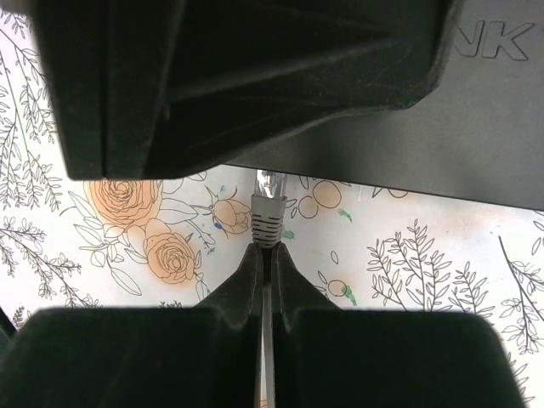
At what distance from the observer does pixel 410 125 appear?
10.6 centimetres

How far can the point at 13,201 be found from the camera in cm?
17.7

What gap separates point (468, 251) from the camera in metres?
0.137

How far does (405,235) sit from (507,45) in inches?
2.94

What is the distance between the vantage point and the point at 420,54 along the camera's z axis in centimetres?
6.6

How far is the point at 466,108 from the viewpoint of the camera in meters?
0.101

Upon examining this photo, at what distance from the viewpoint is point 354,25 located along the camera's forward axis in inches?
2.17

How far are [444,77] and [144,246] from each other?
146 millimetres

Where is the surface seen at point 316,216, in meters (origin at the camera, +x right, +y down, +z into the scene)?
(0.019, 0.004, 0.146)

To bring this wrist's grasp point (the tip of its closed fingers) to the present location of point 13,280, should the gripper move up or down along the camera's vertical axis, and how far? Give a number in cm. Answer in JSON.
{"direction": "down", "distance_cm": 2.2}

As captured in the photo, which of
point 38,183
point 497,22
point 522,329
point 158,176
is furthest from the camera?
point 38,183

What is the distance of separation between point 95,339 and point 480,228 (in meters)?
0.144

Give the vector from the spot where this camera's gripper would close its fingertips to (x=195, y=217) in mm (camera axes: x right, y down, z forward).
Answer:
(-35, -15, 9)

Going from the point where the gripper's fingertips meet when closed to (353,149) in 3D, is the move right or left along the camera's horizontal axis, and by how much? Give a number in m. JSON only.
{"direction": "right", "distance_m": 0.029}

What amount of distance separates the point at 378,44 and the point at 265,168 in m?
0.070

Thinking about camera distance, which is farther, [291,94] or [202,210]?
[202,210]

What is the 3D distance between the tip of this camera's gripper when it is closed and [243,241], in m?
0.014

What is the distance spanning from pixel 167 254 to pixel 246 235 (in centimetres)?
4.2

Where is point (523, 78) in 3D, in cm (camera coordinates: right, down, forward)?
(7.2, -3.7, 9.5)

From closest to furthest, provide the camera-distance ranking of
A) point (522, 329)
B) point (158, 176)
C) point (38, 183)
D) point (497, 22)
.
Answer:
point (158, 176) < point (497, 22) < point (522, 329) < point (38, 183)

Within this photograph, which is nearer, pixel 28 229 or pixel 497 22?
pixel 497 22

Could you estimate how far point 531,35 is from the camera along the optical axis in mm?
92

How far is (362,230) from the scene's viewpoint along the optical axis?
144mm

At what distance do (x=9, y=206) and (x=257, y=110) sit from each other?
7.03 inches

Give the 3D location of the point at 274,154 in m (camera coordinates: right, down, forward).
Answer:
(0.001, -0.019, 0.118)

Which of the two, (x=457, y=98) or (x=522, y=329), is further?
(x=522, y=329)

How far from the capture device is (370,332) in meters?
0.032
